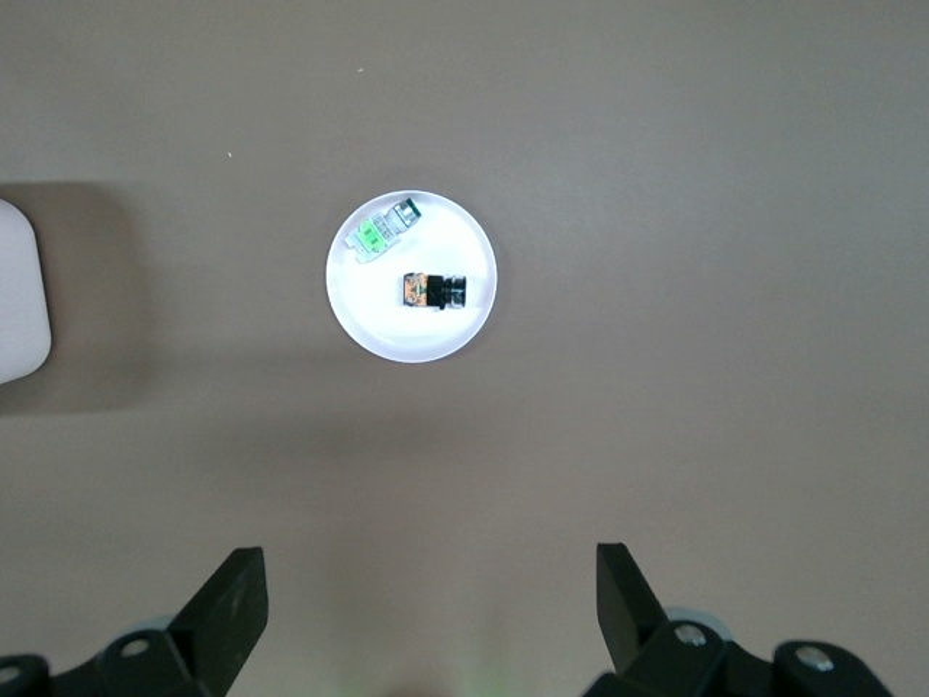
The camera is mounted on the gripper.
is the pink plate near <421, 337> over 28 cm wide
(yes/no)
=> No
